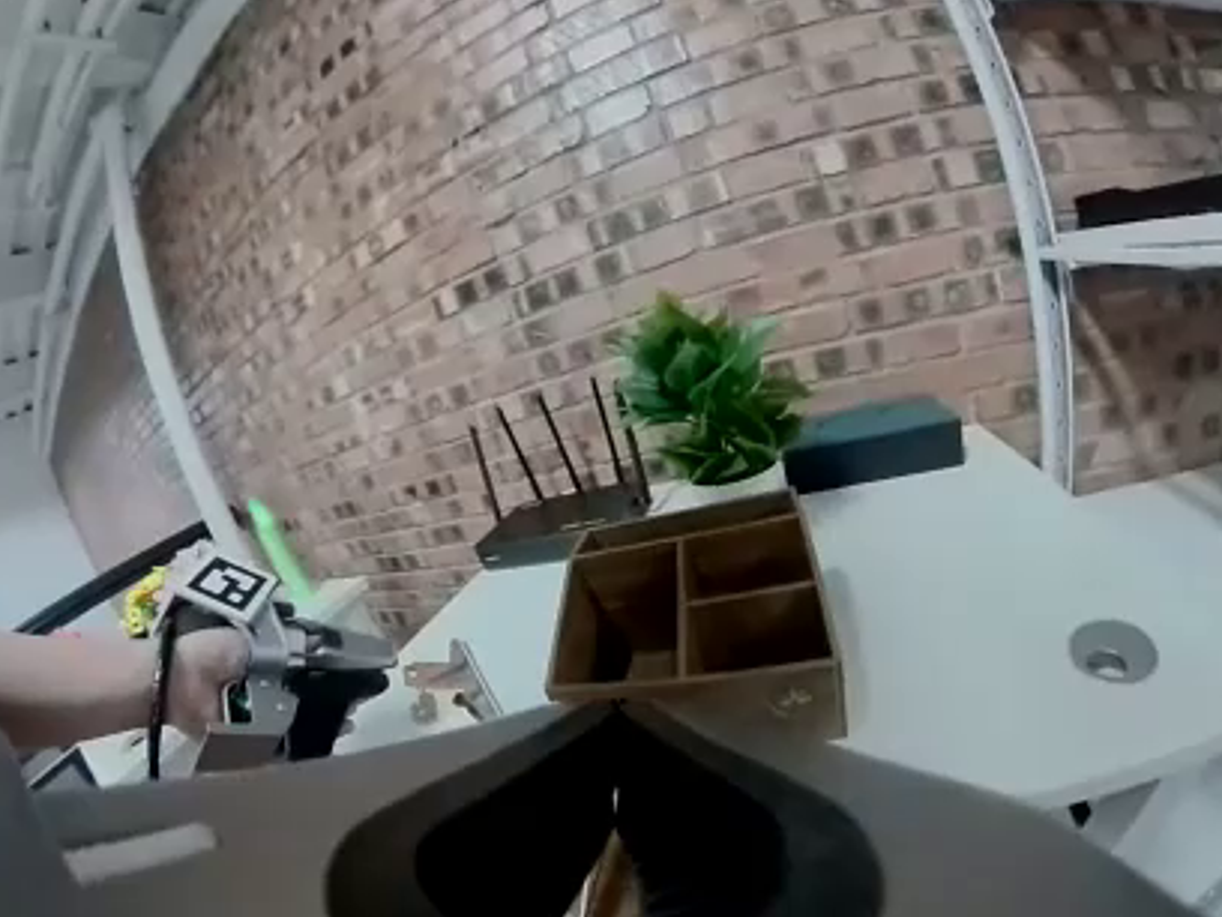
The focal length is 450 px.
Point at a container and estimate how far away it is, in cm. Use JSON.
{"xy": [699, 693], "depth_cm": 26.2}
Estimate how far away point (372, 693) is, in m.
0.336
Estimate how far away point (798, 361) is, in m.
0.664
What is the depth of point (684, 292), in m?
0.677
